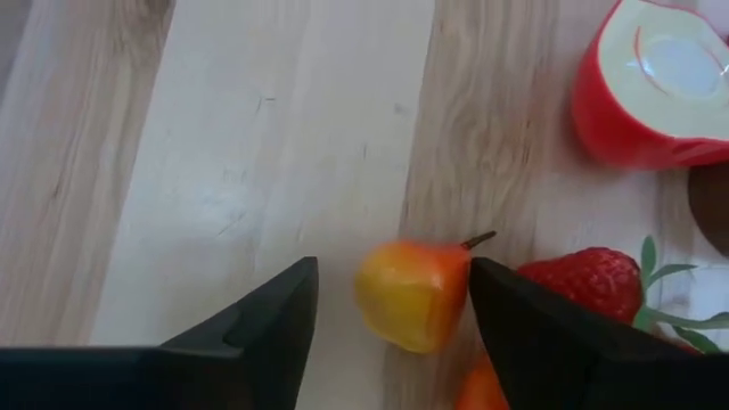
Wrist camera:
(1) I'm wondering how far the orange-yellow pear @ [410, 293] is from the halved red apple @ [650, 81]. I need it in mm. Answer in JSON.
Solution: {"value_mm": 87}
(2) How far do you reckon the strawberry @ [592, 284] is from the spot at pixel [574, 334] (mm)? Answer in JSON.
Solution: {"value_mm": 43}
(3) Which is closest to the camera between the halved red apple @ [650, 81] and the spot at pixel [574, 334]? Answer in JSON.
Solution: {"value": "spot at pixel [574, 334]"}
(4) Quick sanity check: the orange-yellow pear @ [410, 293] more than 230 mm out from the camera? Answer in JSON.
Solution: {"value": false}
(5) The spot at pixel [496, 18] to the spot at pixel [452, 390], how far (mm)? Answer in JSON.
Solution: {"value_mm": 126}
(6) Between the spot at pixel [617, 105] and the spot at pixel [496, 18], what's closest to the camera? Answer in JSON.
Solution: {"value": "spot at pixel [617, 105]"}
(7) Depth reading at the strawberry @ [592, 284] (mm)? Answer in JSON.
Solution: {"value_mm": 97}
